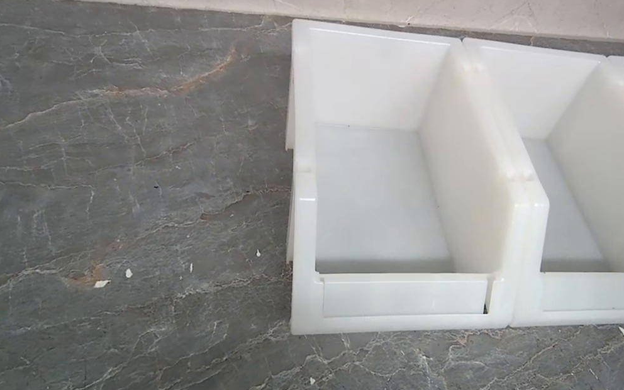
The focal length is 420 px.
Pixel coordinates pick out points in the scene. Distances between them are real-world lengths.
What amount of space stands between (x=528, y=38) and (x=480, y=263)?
344 mm

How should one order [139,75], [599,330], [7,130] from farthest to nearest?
[139,75]
[7,130]
[599,330]

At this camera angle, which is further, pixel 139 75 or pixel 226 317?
pixel 139 75

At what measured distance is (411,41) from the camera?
28.8 centimetres

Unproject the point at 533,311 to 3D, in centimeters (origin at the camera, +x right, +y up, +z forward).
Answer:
(12.2, -6.0, 22.1)

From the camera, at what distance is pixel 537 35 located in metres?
0.516

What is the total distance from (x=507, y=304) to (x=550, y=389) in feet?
0.204

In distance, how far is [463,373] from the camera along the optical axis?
23.3 cm

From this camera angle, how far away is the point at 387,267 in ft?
0.877

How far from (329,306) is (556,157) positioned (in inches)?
10.03

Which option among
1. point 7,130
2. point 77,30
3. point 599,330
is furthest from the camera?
point 77,30

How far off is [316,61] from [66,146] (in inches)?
6.96

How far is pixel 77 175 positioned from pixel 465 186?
24.9 centimetres

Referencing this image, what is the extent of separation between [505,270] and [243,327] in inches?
5.71

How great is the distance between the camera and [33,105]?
32.1 cm

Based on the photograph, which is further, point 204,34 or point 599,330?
point 204,34

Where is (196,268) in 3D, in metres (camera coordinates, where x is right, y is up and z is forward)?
(-0.066, -0.041, 0.256)

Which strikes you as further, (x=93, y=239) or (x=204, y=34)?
(x=204, y=34)

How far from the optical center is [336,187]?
301mm

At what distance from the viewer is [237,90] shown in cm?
35.5

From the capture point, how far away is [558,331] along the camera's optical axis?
10.02 inches

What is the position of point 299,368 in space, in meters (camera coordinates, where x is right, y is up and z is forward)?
(-0.006, -0.087, 0.227)

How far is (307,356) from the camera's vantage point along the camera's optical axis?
0.759ft
